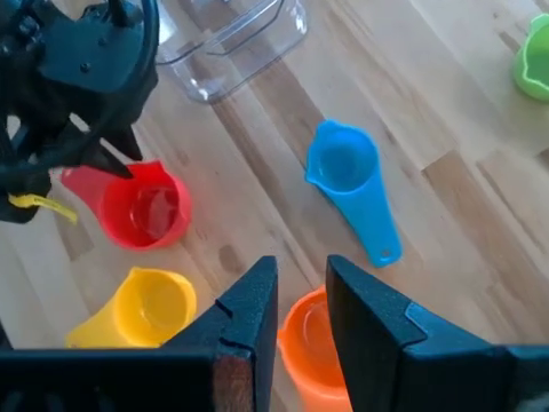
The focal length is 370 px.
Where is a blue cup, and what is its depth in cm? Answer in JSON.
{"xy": [343, 161], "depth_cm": 34.4}
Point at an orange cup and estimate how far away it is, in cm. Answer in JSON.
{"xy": [304, 335], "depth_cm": 31.5}
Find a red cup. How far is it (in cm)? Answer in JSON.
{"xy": [140, 205], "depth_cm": 37.6}
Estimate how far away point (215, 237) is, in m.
0.371
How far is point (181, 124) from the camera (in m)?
0.390
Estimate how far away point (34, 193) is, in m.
0.220
